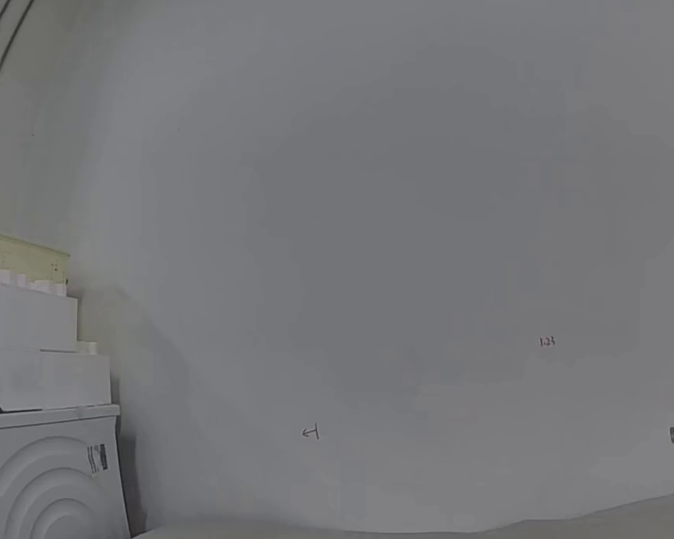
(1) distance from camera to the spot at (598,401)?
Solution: Roughly 95.0 centimeters
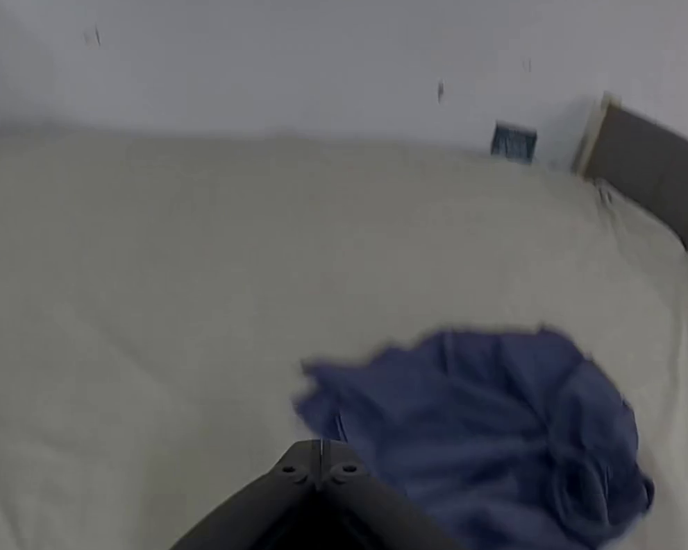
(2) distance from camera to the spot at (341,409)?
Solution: Roughly 31.8 centimeters
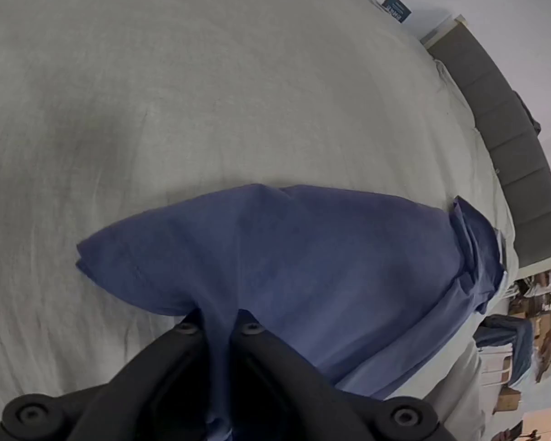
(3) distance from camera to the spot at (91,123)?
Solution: Roughly 10.4 centimeters
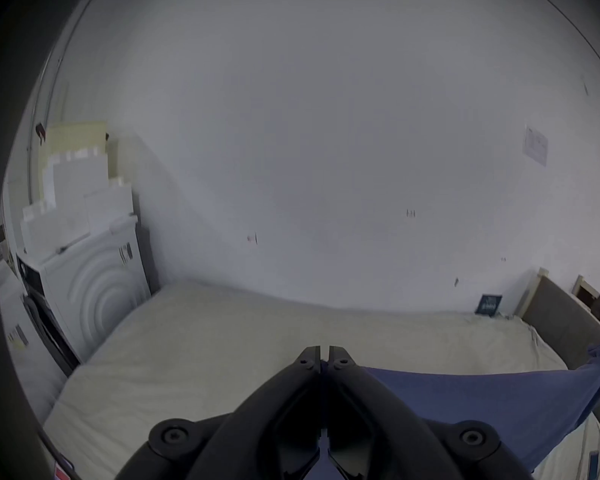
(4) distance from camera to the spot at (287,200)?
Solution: Roughly 85.1 centimeters
